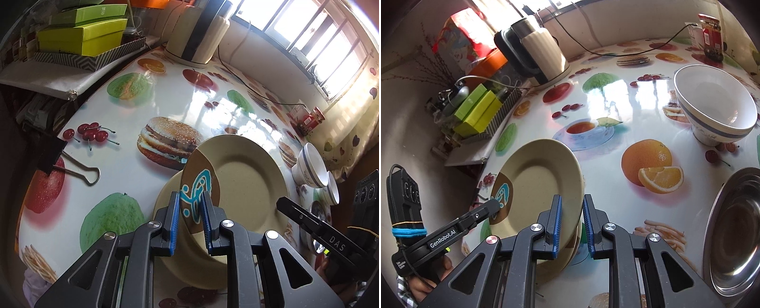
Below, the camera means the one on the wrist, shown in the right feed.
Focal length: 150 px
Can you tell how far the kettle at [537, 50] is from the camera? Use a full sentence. The kettle at [537, 50] has a depth from the camera of 12.2 in.
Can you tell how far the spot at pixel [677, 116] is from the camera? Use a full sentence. The spot at pixel [677, 116] has a depth from the camera of 6.5 in.
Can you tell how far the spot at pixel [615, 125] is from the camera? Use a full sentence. The spot at pixel [615, 125] has a depth from the camera of 8.3 in.
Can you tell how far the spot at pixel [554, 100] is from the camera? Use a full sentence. The spot at pixel [554, 100] has a depth from the camera of 13.2 in.
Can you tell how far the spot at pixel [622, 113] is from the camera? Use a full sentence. The spot at pixel [622, 113] has a depth from the camera of 8.5 in.
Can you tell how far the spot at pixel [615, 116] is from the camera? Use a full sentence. The spot at pixel [615, 116] has a depth from the camera of 8.7 in.
